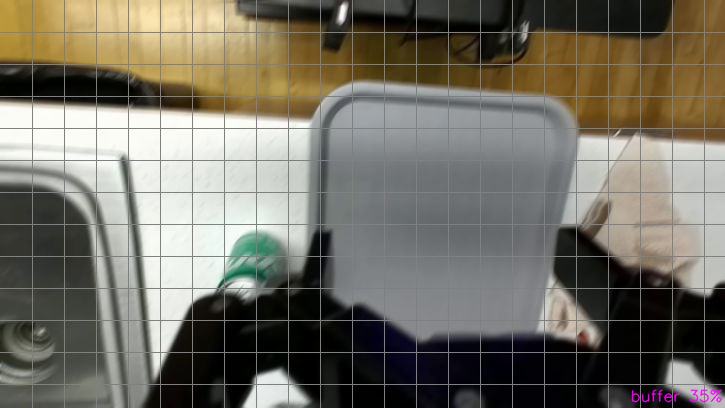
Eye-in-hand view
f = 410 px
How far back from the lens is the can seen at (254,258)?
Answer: 40.0 cm
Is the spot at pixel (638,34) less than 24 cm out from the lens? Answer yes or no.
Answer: no
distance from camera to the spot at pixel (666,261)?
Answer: 51.9 cm
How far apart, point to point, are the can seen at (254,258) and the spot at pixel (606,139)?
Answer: 42.9 cm
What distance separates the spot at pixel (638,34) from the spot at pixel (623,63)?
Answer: 107.5 cm
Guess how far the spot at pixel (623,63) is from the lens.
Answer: 139.8 cm
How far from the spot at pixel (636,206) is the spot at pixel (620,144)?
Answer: 8.9 cm
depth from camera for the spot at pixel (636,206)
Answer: 52.9 cm
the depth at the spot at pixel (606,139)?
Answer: 49.7 cm
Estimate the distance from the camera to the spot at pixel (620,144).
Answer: 50.2 cm
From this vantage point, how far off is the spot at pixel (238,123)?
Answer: 43.1 cm
